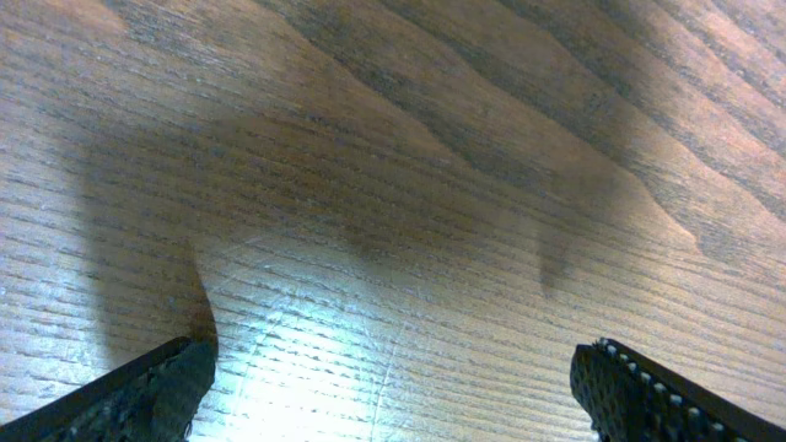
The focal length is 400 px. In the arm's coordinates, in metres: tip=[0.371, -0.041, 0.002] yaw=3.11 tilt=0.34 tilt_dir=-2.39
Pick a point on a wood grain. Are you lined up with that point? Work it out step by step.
Wood grain: at (459, 186)
Spot straight below the gripper: (381, 336)
Gap right in the picture ≈ 0.020 m
Gap up in the picture ≈ 0.041 m
Picture right, in the arm's axes = (cos(yaw), sin(yaw)) = (cos(3.11), sin(3.11)) = (-1.000, 0.032)
Picture up, in the arm's axes = (-sin(yaw), cos(yaw)) = (-0.032, -1.000)
Move = gap right × picture right + gap up × picture up = 0.020 × (-1.000, 0.032) + 0.041 × (-0.032, -1.000) = (-0.021, -0.040) m
New position = tip + move = (0.371, -0.041) + (-0.021, -0.040) = (0.350, -0.081) m
Length of the move = √((-0.021)² + (-0.040)²) = 0.045 m
Lined up (within 0.02 m)? 0.045 ≥ 0.02, so no
